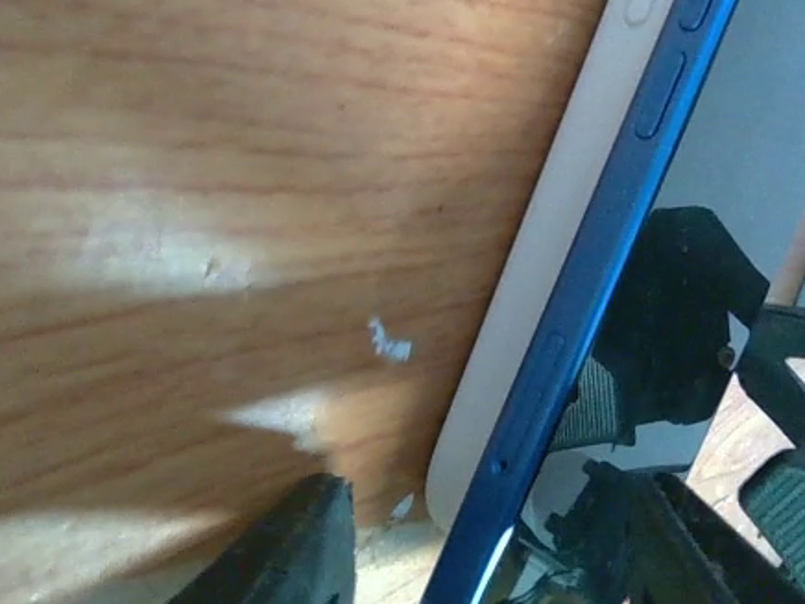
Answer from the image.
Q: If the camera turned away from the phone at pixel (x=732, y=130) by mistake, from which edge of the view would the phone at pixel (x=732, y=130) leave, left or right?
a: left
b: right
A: b: right
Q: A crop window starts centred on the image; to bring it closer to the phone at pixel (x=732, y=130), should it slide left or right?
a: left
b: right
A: b: right
